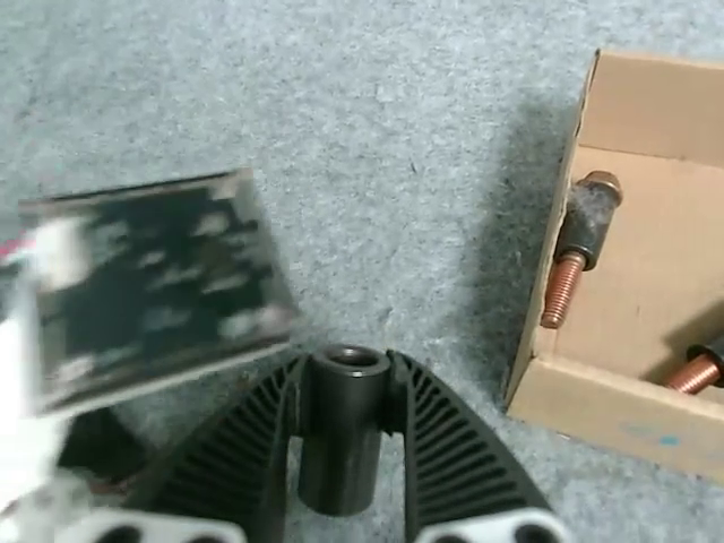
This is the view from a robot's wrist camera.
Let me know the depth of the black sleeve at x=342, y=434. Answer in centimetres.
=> Approximately 11.6 centimetres.
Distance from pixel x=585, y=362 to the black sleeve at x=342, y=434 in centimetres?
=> Approximately 11.2 centimetres.
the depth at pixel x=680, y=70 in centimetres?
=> Approximately 20.2 centimetres.
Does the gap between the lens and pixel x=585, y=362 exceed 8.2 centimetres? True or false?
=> True.
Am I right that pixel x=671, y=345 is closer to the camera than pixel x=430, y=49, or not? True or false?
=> True.
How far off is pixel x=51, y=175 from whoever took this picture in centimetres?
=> Approximately 26.7 centimetres.
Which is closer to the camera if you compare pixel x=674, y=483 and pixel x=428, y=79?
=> Pixel x=674, y=483.
